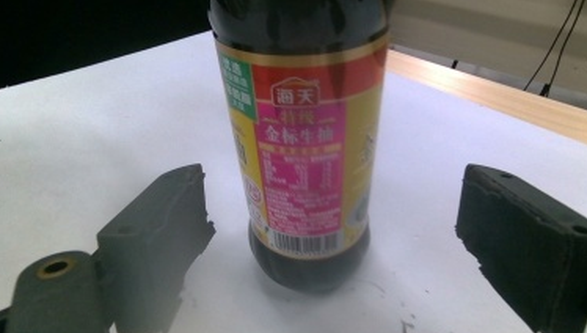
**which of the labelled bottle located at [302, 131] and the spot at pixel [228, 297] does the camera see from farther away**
The spot at pixel [228, 297] is more distant.

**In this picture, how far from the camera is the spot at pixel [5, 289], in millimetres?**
Approximately 194 mm.

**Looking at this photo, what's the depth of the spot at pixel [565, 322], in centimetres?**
It's 6.8 cm away.

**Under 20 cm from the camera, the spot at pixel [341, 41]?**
Yes

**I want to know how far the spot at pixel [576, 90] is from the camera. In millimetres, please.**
I'd say 1143 mm.

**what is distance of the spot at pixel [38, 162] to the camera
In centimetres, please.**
I'd say 28.7 cm.

